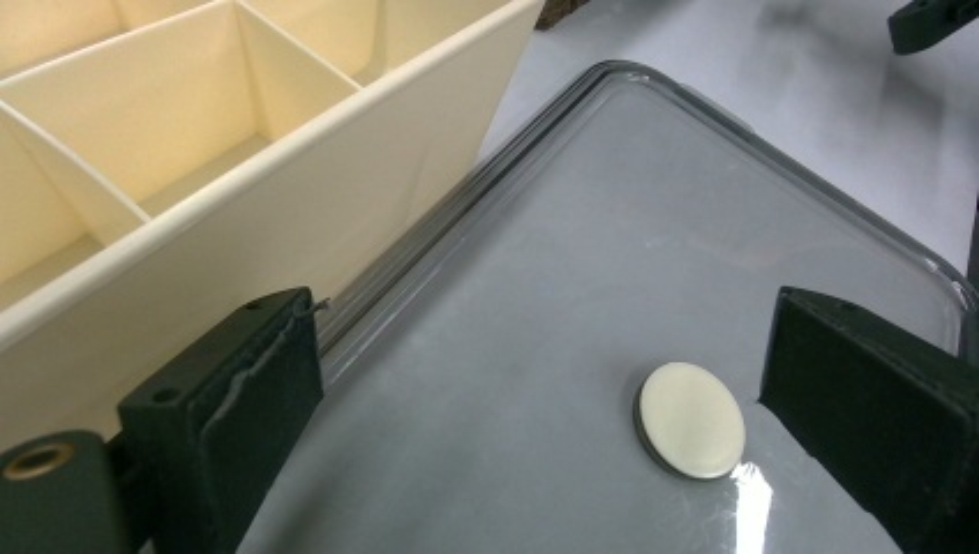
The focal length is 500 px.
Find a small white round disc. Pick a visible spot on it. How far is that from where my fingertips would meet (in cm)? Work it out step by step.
Where the fingertips would meet: pixel (532, 310), depth ≈ 11.4 cm
Small white round disc: pixel (691, 421), depth ≈ 15.2 cm
Forward = object depth − fingertip depth = 15.2 − 11.4 = 3.8 cm
Right of the fingertips ≈ 5.2 cm
Down from the fingertips ≈ 3.6 cm
Straight-line distance = √(forward² + right² + down²) = √(3.8² + 5.2² + 3.6²) = 7.4 cm
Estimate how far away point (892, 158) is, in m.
0.265
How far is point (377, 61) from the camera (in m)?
0.186
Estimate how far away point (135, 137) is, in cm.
12.8
